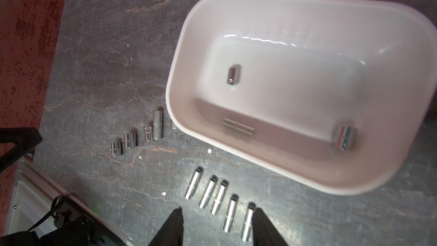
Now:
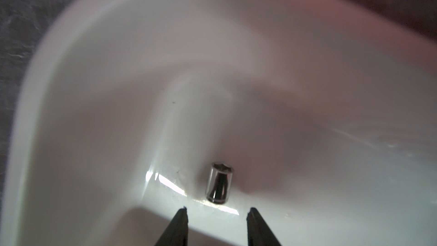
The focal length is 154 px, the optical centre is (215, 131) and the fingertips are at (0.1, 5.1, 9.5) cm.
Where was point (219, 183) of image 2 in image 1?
[232, 74]
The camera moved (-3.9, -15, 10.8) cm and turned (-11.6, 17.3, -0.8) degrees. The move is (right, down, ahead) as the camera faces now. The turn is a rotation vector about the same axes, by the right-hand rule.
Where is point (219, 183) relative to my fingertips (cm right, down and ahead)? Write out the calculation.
Same point in image 1: (232, 74)
Lens distortion: small, but non-square pixels can throw off triangulation
Depth by eye ~ 10.7 cm
Right of the camera ~ 0.3 cm
Down from the camera ~ 3.4 cm
From the fingertips = (right, down, depth) - fingertips = (0.3, 3.4, 10.7) - (0.1, 5.1, 9.5) = (0.2, -1.7, 1.2) cm
Between the fingers? no
